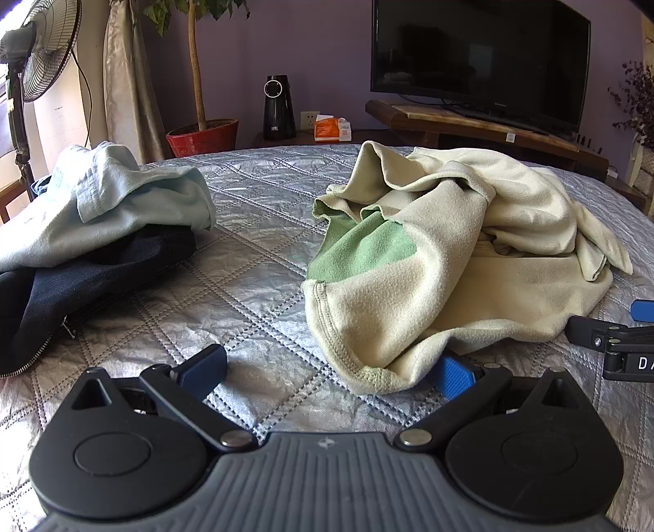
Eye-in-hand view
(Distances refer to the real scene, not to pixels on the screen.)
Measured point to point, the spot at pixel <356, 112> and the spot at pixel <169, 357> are 53 inches apart.
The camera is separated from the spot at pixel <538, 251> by 8 inches.
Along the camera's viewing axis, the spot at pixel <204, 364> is 5 inches out.
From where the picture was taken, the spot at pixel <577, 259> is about 8 inches away.
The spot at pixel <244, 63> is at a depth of 41 inches.
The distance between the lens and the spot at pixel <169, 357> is 6 inches.
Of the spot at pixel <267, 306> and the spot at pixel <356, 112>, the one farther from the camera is the spot at pixel <356, 112>.
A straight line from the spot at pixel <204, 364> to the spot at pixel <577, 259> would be 12 inches long.
